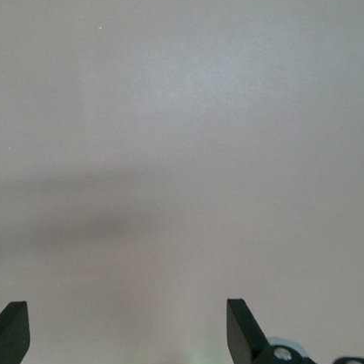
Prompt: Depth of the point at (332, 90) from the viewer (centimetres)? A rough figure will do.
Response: Roughly 63 cm.

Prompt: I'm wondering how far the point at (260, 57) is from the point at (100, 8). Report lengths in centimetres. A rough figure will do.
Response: Roughly 30 cm.

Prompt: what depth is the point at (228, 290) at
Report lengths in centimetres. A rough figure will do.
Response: Roughly 70 cm.

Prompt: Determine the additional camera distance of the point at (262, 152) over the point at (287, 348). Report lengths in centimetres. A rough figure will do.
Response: Roughly 54 cm.

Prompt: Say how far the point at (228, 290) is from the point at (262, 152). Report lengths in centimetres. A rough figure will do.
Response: Roughly 29 cm.

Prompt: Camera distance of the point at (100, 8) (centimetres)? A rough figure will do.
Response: Roughly 58 cm.

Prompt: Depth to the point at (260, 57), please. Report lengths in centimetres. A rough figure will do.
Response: Roughly 61 cm.

